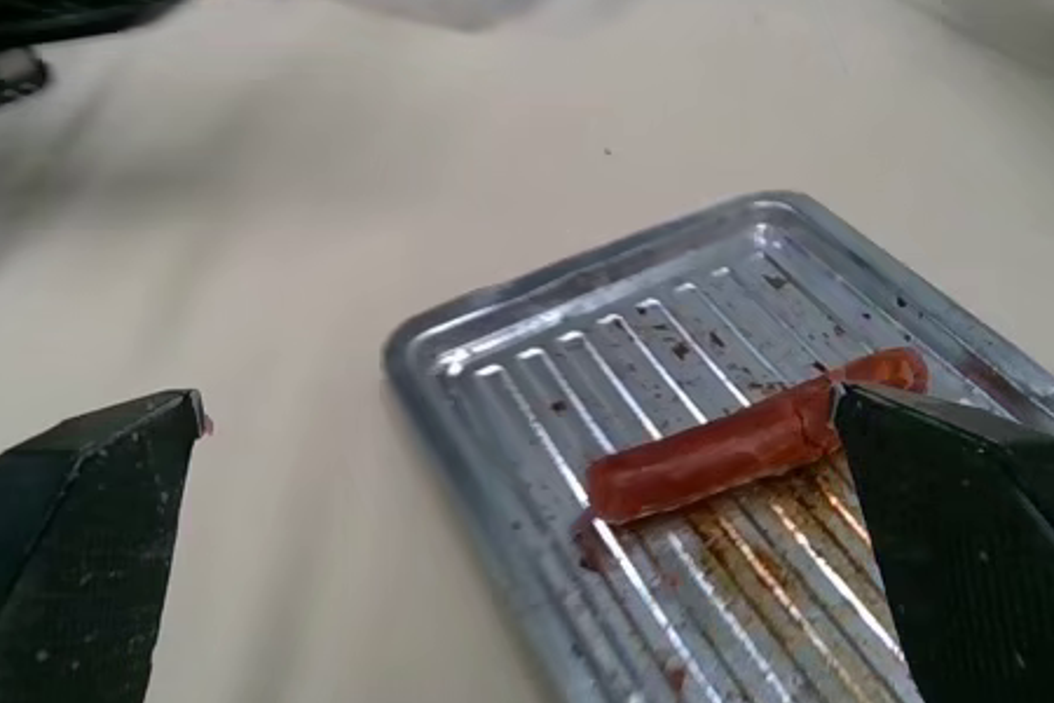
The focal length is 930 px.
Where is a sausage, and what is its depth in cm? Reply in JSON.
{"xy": [781, 434], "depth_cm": 21.7}
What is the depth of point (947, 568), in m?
0.08
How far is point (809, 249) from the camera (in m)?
0.29
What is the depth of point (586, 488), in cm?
23.0
